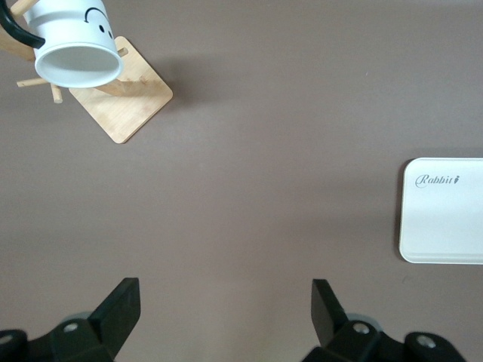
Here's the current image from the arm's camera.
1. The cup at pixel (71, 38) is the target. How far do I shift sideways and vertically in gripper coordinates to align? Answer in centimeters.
17.5 cm left, 20.6 cm up
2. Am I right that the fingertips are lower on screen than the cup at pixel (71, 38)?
yes
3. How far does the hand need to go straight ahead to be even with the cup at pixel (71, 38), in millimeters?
165 mm
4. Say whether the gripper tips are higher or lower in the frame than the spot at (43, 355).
higher
